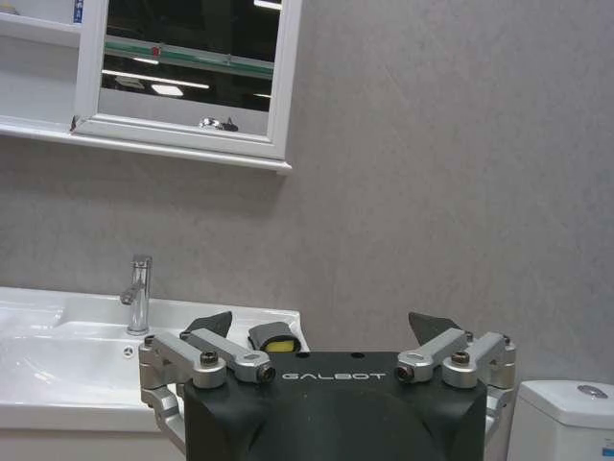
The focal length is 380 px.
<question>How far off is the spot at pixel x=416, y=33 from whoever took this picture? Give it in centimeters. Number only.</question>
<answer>102.8</answer>
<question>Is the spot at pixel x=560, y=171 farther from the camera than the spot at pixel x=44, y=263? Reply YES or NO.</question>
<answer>YES</answer>
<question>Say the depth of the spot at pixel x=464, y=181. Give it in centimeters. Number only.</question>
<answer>107.3</answer>
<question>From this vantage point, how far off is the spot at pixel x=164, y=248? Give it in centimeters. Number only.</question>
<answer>98.6</answer>
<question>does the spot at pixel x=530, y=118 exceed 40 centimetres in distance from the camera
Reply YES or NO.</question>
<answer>YES</answer>
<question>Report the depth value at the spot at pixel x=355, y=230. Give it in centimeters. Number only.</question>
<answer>104.6</answer>
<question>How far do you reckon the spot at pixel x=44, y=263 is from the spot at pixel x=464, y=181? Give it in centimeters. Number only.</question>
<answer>115.7</answer>
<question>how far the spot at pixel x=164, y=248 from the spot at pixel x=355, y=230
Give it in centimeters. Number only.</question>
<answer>51.7</answer>
